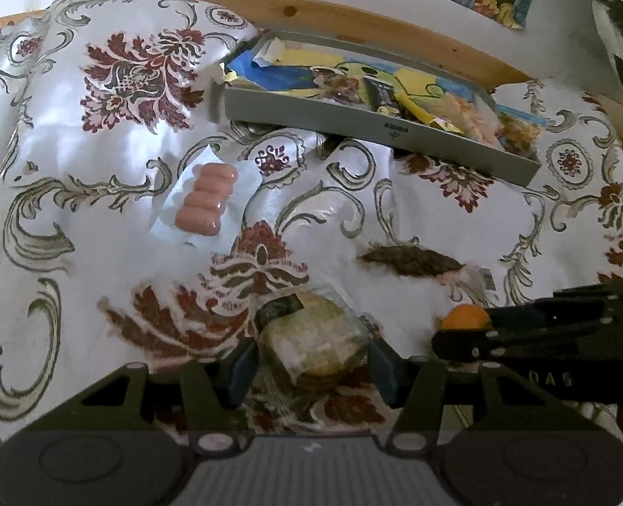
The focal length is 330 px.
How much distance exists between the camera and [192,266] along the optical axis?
0.209 m

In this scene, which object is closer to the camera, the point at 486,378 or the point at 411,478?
the point at 411,478

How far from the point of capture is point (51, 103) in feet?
0.644

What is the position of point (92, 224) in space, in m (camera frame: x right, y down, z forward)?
(-0.151, -0.022, 0.192)

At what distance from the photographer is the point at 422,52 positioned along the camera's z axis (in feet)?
1.533

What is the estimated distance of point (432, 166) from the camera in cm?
31.1

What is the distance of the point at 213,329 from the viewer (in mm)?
184

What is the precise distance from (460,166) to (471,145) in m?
0.029

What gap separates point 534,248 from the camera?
0.288 m

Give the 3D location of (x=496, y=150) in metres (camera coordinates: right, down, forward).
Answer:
(0.195, -0.110, 0.299)

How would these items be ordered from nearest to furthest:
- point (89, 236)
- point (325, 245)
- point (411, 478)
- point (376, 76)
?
point (411, 478) < point (89, 236) < point (325, 245) < point (376, 76)

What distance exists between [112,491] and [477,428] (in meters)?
0.074

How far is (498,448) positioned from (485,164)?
333 millimetres

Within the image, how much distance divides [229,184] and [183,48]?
0.210 meters

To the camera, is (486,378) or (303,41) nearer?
(486,378)

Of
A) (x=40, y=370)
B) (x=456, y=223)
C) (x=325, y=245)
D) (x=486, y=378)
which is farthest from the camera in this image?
(x=456, y=223)

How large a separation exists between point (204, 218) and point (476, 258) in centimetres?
23.3

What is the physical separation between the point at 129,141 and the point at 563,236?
1.443ft

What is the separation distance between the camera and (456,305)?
23.6 centimetres

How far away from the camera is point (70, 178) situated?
19.8 cm

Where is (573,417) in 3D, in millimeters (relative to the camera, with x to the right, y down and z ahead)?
(62, 38, 52)

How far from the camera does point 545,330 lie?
12.3 centimetres

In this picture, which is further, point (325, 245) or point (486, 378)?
point (325, 245)
